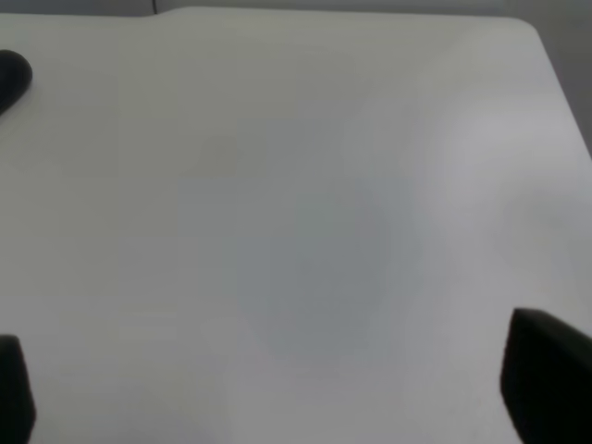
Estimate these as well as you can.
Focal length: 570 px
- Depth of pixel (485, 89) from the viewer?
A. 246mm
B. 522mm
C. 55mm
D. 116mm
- B.
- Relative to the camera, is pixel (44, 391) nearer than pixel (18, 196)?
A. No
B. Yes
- B.
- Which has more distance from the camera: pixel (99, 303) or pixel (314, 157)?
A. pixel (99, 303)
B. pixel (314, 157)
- B.
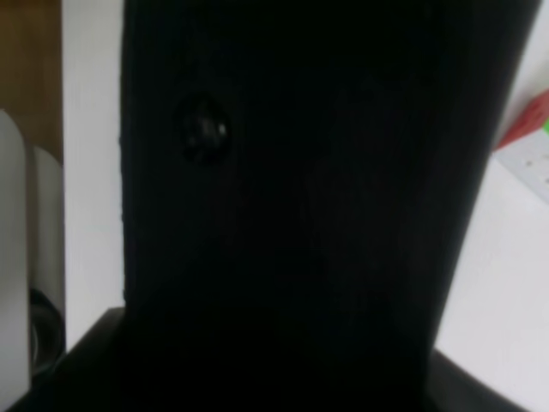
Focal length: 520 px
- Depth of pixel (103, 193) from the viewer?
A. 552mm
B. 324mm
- B.
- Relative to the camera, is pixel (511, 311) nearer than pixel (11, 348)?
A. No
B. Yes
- B.
